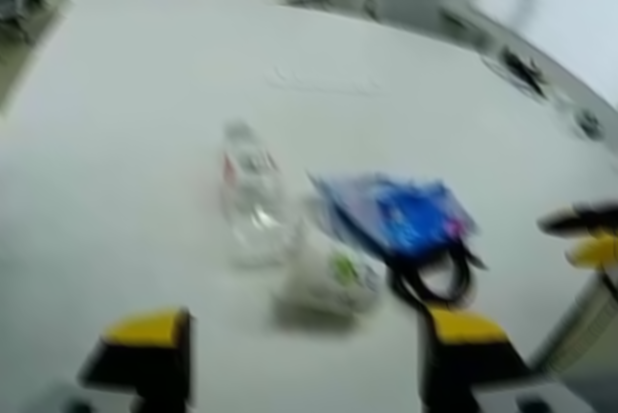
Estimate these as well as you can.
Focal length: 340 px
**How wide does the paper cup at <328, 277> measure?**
2.1 inches or so.

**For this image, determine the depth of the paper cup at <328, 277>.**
Around 10.3 inches.

